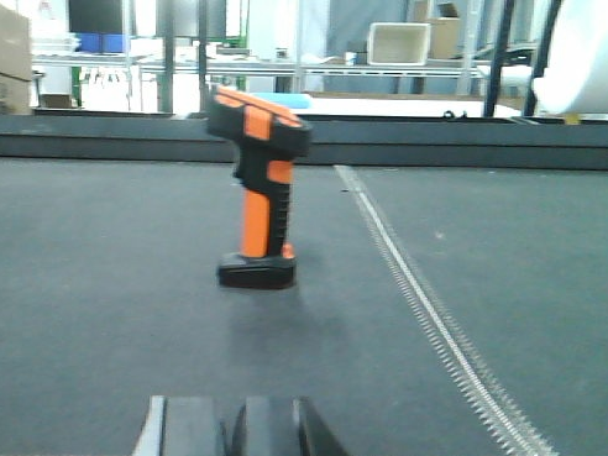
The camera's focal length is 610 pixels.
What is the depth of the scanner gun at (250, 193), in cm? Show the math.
Real span ≈ 17.0 cm
Edges: (240, 289), (261, 99)
Span in the image = √((261 - 240)² + (289 - 99)²) = 191 px
Depth = focal length × real span / span in the image = 610 × 17.0 / 191 = 54.3 cm
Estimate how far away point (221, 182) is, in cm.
105.5
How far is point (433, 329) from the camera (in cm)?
50.1
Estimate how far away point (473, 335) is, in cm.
49.0
